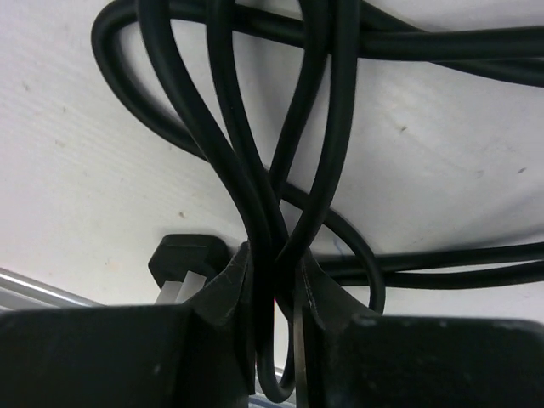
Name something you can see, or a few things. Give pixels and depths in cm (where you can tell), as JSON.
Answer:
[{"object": "plug", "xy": [183, 256], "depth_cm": 15.5}, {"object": "black cable", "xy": [256, 170]}]

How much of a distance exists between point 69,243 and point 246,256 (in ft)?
0.390

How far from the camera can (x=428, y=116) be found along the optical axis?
109 mm

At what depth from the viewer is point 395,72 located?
102 millimetres

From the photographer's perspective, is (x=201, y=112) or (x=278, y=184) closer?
(x=201, y=112)

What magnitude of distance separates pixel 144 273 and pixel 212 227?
0.062 metres

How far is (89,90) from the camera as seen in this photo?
0.119m

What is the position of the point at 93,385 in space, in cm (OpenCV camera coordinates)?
(-1.7, 1.6, 3.0)

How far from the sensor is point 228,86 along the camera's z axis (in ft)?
0.326

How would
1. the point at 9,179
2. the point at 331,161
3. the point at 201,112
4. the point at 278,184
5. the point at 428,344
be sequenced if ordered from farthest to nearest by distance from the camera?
1. the point at 9,179
2. the point at 278,184
3. the point at 331,161
4. the point at 201,112
5. the point at 428,344

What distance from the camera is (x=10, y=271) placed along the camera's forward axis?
0.686 feet

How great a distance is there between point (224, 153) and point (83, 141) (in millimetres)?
81

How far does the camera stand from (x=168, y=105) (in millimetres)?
119

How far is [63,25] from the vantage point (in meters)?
0.105

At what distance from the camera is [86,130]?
13.1 centimetres

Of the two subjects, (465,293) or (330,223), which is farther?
(465,293)

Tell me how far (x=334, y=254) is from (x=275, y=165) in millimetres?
60

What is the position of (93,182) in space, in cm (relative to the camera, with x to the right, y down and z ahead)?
(-8.3, -1.2, 14.8)
